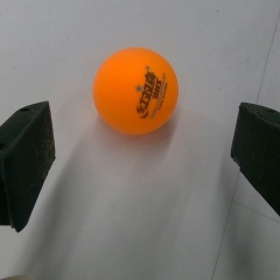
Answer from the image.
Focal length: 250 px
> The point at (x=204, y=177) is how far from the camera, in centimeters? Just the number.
12.8
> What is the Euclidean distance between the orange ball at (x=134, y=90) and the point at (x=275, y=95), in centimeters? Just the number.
10.6
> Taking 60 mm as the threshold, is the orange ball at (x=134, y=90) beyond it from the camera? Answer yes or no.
yes
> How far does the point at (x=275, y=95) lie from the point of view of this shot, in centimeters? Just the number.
16.1
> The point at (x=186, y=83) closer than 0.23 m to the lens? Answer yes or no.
yes
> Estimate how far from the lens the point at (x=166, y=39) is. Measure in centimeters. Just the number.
17.1
